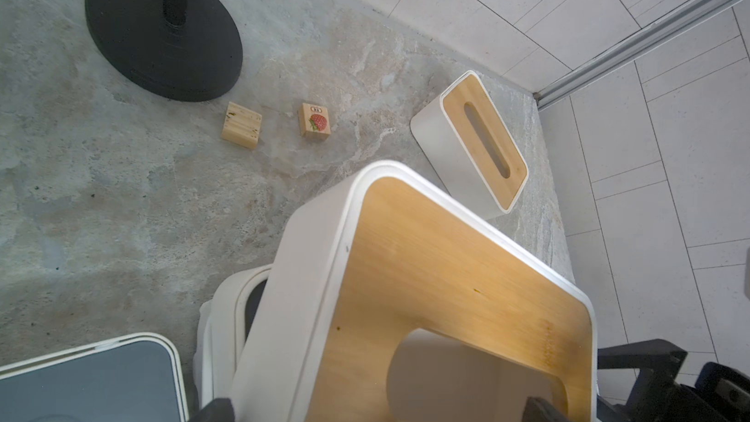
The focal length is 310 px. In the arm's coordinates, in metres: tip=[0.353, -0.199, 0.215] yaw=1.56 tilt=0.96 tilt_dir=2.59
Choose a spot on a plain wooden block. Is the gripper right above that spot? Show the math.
Plain wooden block: at (242, 126)
Where the gripper would land: (379, 407)
Error right in the picture ≈ -0.022 m
Error up in the picture ≈ 0.190 m
Picture right, in the arm's axes = (cos(yaw), sin(yaw)) = (cos(1.56), sin(1.56)) = (0.011, 1.000)
Picture up, in the arm's axes = (-sin(yaw), cos(yaw)) = (-1.000, 0.011)
Move = error right * picture right + error up * picture up = -0.022 * (0.011, 1.000) + 0.190 * (-1.000, 0.011) = (-0.190, -0.020) m
Goal = tip + move = (0.353, -0.199) + (-0.190, -0.020) = (0.163, -0.219) m
Length of the move = sqrt((-0.190)^2 + (-0.020)^2) = 0.191 m
Lined up (within 0.02 m)? 0.191 >= 0.02, so no
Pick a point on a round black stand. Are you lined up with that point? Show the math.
Round black stand: at (162, 29)
Where the gripper would land: (379, 407)
Error right in the picture ≈ -0.093 m
Error up in the picture ≈ 0.249 m
Picture right, in the arm's axes = (cos(yaw), sin(yaw)) = (cos(1.56), sin(1.56)) = (0.011, 1.000)
Picture up, in the arm's axes = (-sin(yaw), cos(yaw)) = (-1.000, 0.011)
Move = error right * picture right + error up * picture up = -0.093 * (0.011, 1.000) + 0.249 * (-1.000, 0.011) = (-0.250, -0.090) m
Goal = tip + move = (0.353, -0.199) + (-0.250, -0.090) = (0.103, -0.289) m
Length of the move = sqrt((-0.250)^2 + (-0.090)^2) = 0.266 m
Lined up (within 0.02 m)? 0.266 >= 0.02, so no
